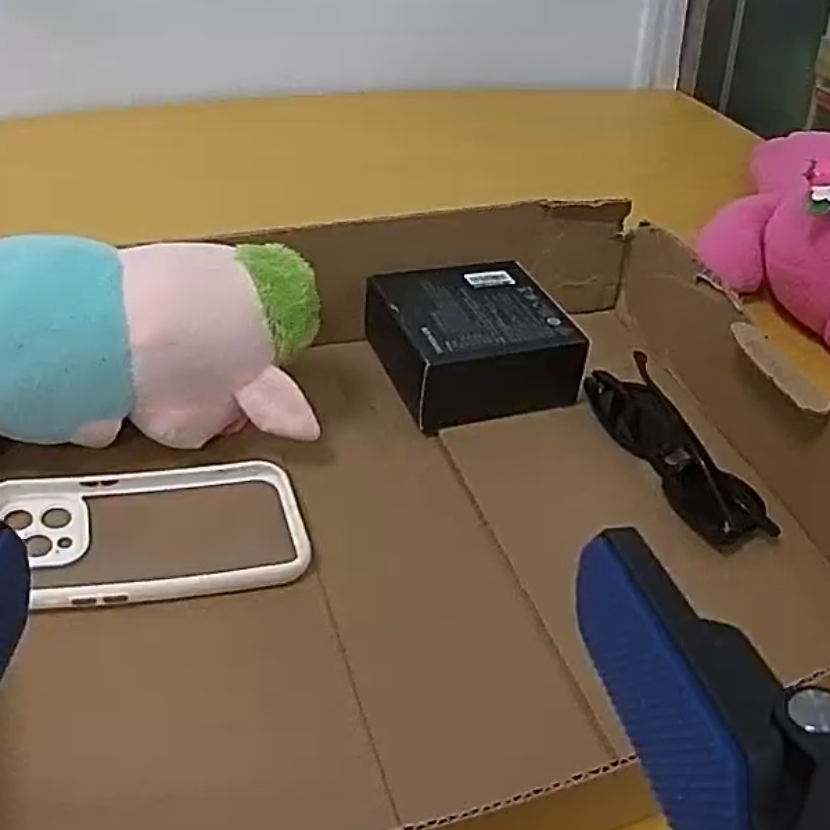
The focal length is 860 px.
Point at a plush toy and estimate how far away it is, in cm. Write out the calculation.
Position in the image: (68, 341)
Opposite edges: (131, 249), (132, 421)
Size in the image = sqrt((132 - 131)^2 + (421 - 249)^2) = 172 px
Actual size ≈ 8.3 cm
Distance = focal length * actual size / size in the image = 860 * 8.3 / 172 = 41.5 cm
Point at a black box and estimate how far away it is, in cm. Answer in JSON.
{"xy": [469, 341], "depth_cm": 45.0}
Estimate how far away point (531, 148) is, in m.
0.85
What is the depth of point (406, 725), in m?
0.30
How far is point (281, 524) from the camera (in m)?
0.40
